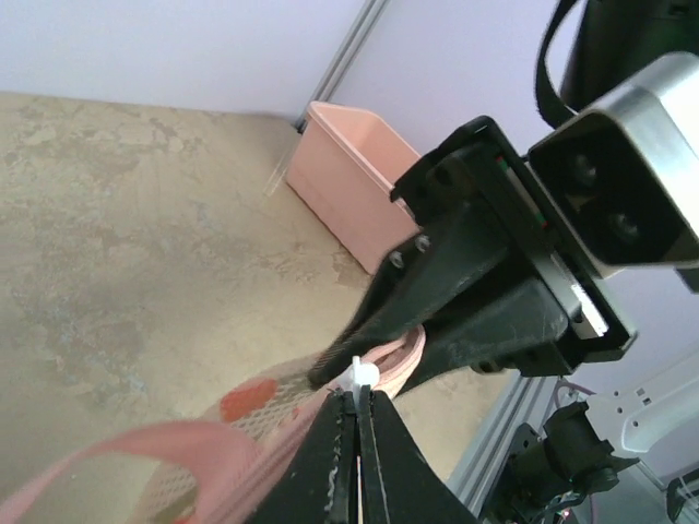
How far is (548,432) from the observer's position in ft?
1.69

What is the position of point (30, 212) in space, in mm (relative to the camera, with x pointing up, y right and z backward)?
(52, -329, -433)

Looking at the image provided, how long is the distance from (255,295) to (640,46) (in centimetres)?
45.4

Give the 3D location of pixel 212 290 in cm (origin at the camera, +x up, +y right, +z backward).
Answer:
(-3.2, -16.2, -49.7)

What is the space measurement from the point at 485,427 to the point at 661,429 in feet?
0.73

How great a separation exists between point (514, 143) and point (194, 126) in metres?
0.56

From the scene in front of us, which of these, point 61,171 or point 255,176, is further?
point 255,176

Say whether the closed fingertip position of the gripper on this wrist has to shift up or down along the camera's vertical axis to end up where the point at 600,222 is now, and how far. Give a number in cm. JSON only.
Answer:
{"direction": "up", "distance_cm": 4.5}

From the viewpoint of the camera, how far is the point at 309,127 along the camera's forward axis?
0.68 metres

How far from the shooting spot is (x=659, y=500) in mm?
716

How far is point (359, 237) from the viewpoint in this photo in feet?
2.25

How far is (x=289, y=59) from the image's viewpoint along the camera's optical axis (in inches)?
32.45

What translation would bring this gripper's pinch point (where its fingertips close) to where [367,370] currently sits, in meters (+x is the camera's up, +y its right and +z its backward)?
(0.008, 0.003, -0.005)

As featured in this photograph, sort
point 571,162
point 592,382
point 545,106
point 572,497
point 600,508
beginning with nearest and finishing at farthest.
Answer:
1. point 571,162
2. point 545,106
3. point 572,497
4. point 600,508
5. point 592,382

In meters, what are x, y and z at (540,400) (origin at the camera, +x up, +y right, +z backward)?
(-0.238, 0.329, -0.737)

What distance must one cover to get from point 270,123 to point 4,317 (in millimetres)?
644

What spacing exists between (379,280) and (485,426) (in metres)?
0.52

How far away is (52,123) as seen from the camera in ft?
1.76

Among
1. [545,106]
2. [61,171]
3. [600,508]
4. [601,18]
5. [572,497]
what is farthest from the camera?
[600,508]

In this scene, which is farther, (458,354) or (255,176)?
(255,176)

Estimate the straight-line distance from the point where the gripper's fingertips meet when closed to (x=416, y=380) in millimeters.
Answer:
44

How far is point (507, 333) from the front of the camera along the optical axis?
13.8cm

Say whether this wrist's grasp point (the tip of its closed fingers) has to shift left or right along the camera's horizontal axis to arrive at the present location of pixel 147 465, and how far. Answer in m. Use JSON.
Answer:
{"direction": "left", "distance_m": 0.161}

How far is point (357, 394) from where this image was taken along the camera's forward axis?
0.09 meters

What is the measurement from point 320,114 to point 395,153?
200 mm

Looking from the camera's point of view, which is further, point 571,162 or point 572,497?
point 572,497

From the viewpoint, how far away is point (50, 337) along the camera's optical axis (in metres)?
0.36
